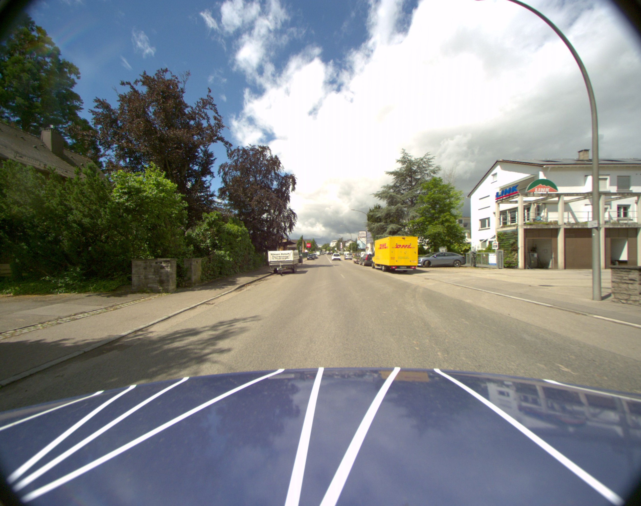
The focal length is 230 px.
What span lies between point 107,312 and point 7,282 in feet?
21.3

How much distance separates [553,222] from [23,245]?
35.9 meters

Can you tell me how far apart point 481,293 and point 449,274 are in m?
7.49

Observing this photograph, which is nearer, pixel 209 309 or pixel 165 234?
pixel 209 309

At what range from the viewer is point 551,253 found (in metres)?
19.8

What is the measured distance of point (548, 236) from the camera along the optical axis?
1982cm

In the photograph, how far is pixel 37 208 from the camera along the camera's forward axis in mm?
7092

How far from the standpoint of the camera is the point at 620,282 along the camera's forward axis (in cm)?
654

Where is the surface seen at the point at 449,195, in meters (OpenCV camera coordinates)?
(14.07, -6.64, 24.73)

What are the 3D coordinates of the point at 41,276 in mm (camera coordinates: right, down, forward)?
(-10906, 833, 8766)

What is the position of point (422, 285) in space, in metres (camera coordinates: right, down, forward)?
(5.24, 1.56, 11.67)

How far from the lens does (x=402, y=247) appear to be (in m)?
16.9

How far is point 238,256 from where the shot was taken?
1566 cm

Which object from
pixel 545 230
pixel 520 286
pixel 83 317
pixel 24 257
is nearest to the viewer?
pixel 83 317

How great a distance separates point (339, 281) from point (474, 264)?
16.6 meters

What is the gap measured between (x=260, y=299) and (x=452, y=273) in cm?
1521

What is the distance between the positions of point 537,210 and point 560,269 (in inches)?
246

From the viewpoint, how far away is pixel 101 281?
9.12 meters

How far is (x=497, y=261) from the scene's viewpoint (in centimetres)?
1903

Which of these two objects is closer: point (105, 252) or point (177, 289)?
point (105, 252)

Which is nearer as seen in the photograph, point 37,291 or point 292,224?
point 37,291

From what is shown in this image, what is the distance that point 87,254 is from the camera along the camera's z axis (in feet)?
28.2

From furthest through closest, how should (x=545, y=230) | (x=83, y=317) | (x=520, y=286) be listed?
(x=545, y=230) → (x=520, y=286) → (x=83, y=317)
